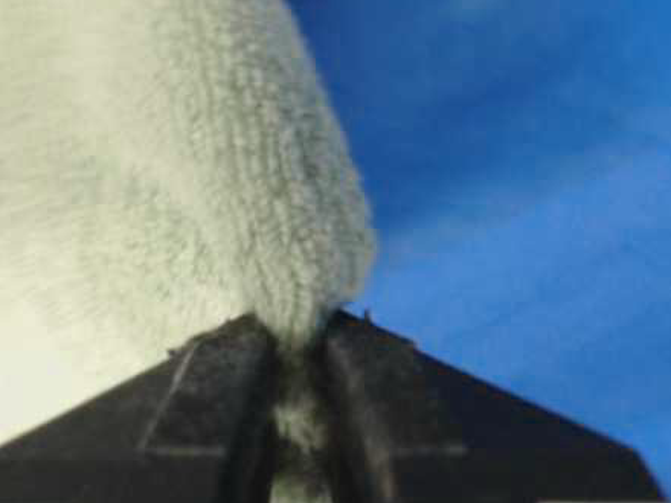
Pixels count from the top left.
Prompt: Please tell me the depth of point column 433, row 31 as seen from the camera. Use inches.
Response: About 12.1 inches.

Prompt: Please tell me the depth of point column 595, row 226 as seen from the camera. Use inches.
Response: About 12.4 inches.

Prompt: Please tell me the depth of point column 513, row 150 as seen from the camera. Use inches.
Response: About 12.3 inches.

Prompt: Please tell me the depth of point column 578, row 355 as seen from the camera. Use inches.
Response: About 12.7 inches.

Prompt: Please tell me the depth of point column 589, row 354 as seen from the camera. Use inches.
Response: About 12.7 inches.

